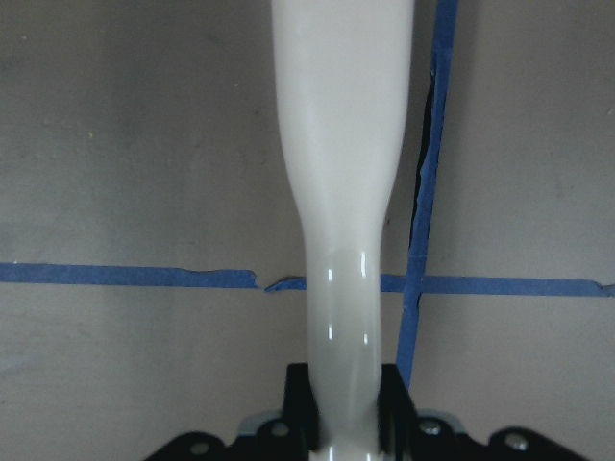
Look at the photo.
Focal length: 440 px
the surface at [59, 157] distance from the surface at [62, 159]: 0.2 centimeters
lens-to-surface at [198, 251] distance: 22.1 centimeters
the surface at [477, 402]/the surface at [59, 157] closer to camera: the surface at [59, 157]
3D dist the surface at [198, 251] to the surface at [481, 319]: 15.7 centimeters
